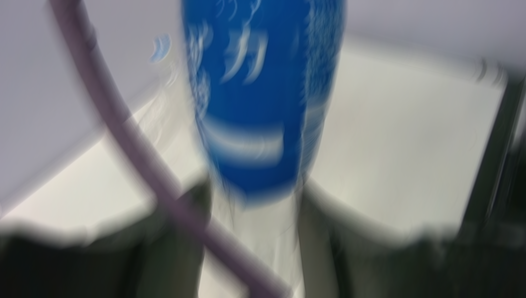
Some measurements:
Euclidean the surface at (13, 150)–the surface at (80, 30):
61cm
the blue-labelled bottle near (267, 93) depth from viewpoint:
8cm
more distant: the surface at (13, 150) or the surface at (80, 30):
the surface at (13, 150)
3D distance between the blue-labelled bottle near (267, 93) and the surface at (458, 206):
46cm
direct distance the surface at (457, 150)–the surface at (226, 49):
53cm
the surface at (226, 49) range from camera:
7cm
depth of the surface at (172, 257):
9cm
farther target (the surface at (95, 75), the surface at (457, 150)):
the surface at (457, 150)
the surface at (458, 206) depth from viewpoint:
41cm
